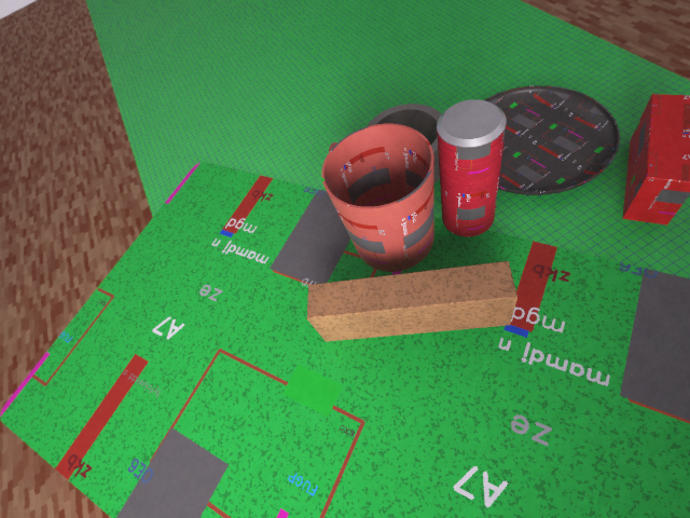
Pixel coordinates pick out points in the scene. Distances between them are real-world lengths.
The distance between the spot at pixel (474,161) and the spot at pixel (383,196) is 5.4 inches.
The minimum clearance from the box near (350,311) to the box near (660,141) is 5.5 inches.
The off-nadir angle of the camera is 34°.
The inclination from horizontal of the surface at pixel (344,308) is 1°.
